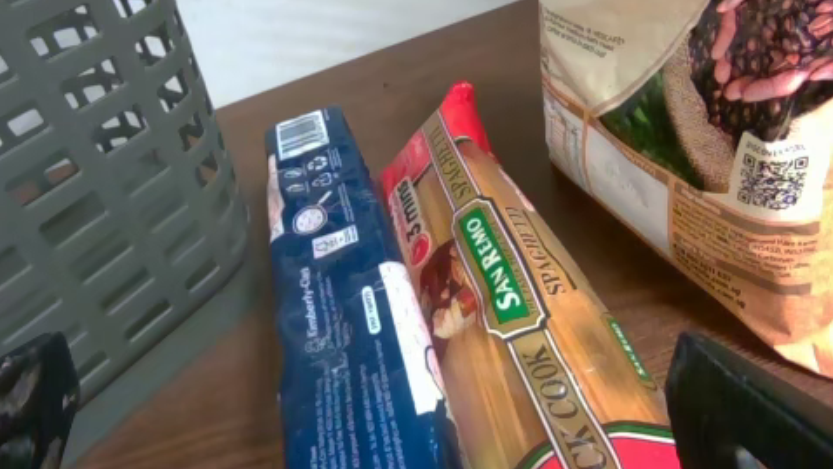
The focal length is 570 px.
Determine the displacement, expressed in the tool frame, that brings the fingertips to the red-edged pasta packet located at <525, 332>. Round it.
You'd move 0.06 metres right, 0.09 metres down and 0.11 metres forward.
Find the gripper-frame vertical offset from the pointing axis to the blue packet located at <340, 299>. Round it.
The up/down offset of the blue packet located at <340, 299> from the tool axis, in gripper coordinates, is 0.08 metres down.
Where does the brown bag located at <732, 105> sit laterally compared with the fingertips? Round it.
Just about 0.13 metres right.
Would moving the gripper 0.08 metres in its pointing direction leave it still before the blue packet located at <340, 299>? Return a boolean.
true
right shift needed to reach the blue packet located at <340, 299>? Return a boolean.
false
